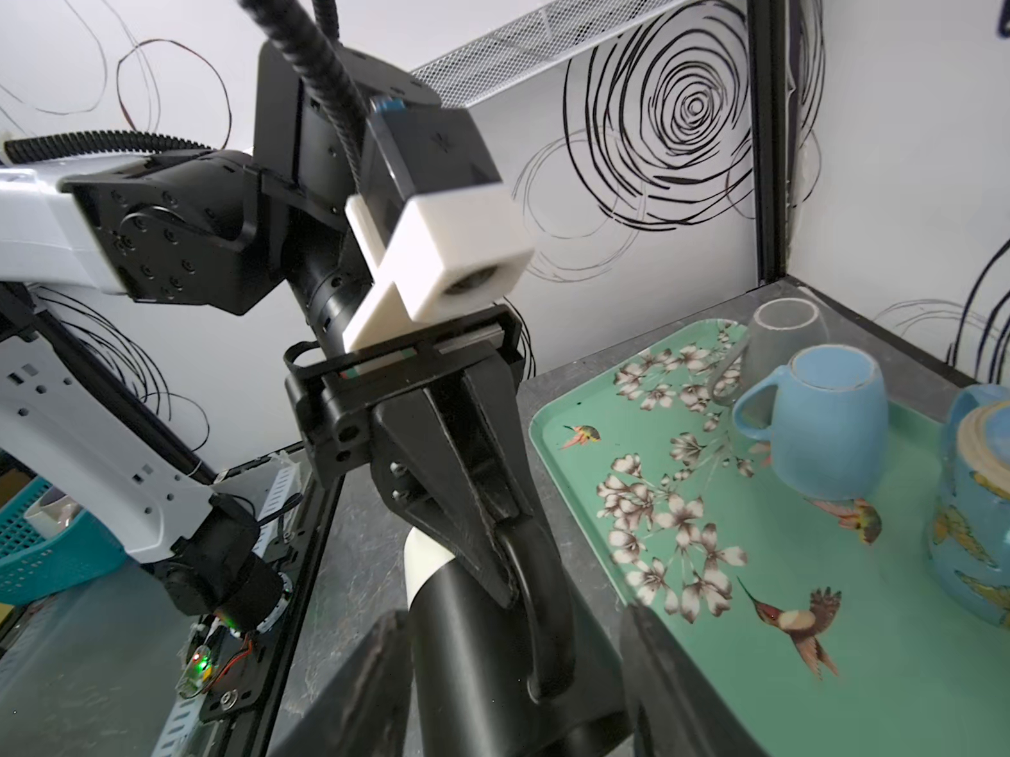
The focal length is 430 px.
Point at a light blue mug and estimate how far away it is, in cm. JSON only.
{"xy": [827, 434], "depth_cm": 33.7}
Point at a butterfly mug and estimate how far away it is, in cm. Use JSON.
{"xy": [994, 546], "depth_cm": 24.8}
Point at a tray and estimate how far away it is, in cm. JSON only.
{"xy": [947, 693], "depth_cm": 25.9}
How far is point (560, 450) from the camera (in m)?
0.53
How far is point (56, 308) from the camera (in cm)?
60.3
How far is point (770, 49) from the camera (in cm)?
53.2
